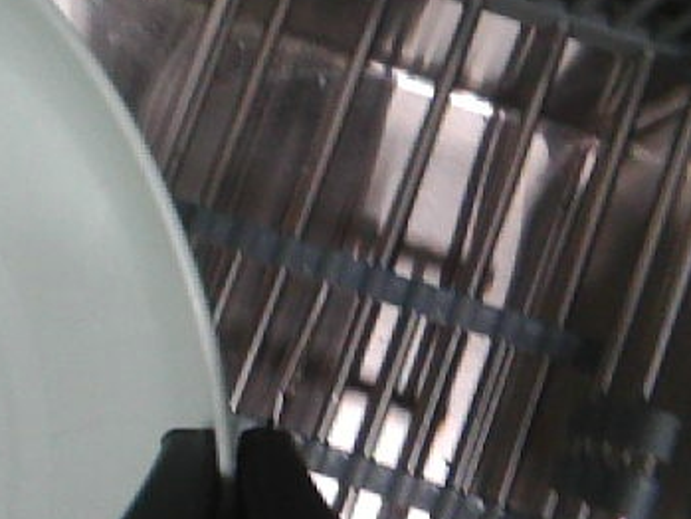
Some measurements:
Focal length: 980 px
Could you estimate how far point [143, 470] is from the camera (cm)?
13.8
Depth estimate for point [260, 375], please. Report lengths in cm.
37.3
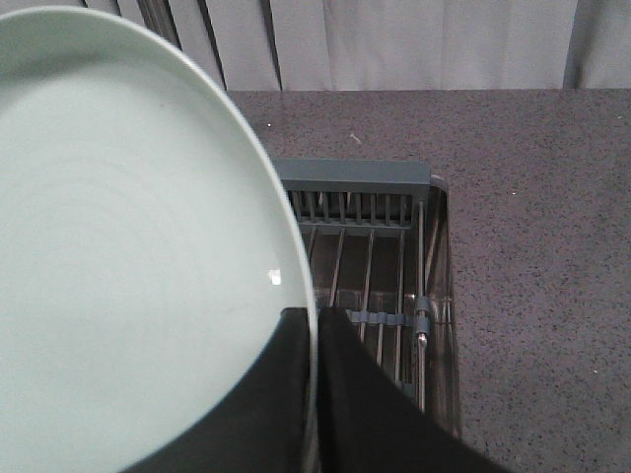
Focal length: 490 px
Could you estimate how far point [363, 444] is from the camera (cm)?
6.5
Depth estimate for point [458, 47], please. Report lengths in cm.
60.2
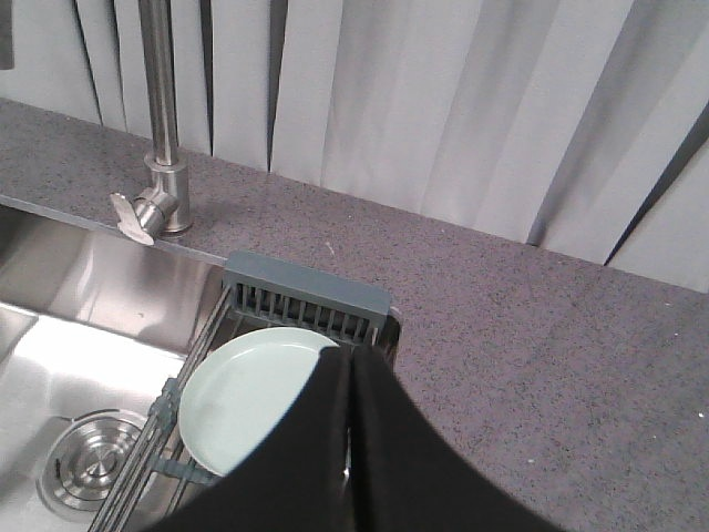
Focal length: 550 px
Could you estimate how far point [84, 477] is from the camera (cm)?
63.9
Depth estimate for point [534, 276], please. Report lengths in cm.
69.1
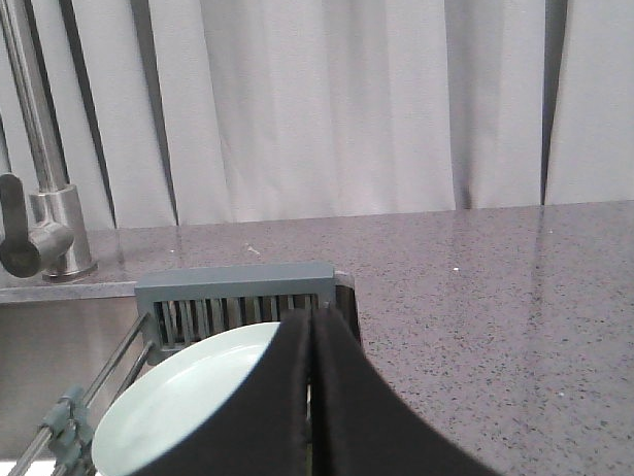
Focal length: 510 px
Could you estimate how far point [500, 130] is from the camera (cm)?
61.1
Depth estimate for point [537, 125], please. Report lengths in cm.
60.9
